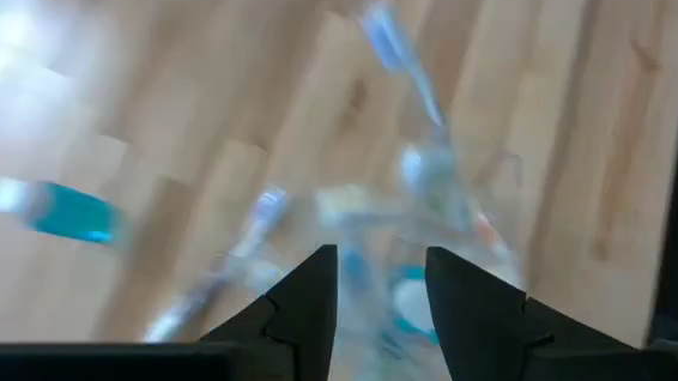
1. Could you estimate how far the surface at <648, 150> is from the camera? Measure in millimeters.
311 mm
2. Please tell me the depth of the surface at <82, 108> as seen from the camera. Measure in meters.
0.356 m
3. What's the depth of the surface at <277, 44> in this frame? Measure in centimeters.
36.2 cm
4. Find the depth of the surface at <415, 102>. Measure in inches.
13.3 in
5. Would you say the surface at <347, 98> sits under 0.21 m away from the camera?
no
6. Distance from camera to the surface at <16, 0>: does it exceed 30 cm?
yes
